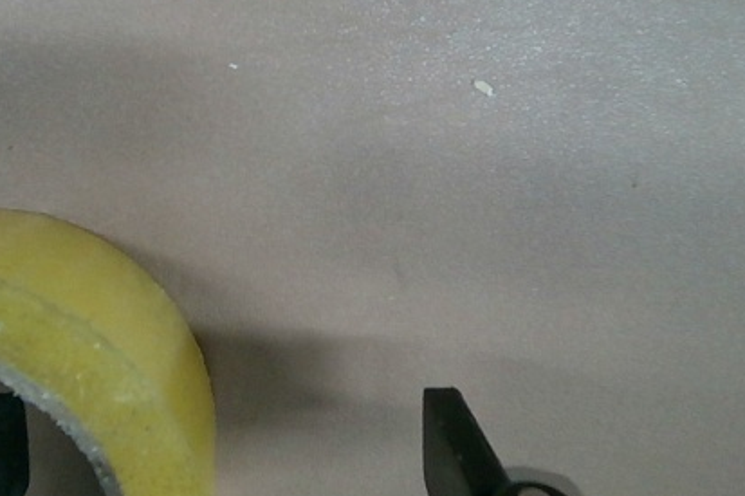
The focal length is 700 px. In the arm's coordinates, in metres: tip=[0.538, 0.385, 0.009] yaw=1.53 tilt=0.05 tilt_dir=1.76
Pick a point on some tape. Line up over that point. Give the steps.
Tape: pixel (17, 296)
Spot straight below the gripper: (225, 404)
Gap right in the picture: about -0.035 m
Gap up in the picture: about 0.041 m
Picture right, in the arm's axes = (cos(yaw), sin(yaw)) = (cos(1.53), sin(1.53)) = (0.041, 0.999)
Picture up, in the arm's axes = (-sin(yaw), cos(yaw)) = (-0.999, 0.041)
Move = gap right * picture right + gap up * picture up = -0.035 * (0.041, 0.999) + 0.041 * (-0.999, 0.041) = (-0.042, -0.033) m
Goal = tip + move = (0.538, 0.385) + (-0.042, -0.033) = (0.496, 0.352) m
Distance to move = sqrt((-0.042)^2 + (-0.033)^2) = 0.053 m
Lined up to begin with (within 0.02 m)? 0.053 >= 0.02, so no
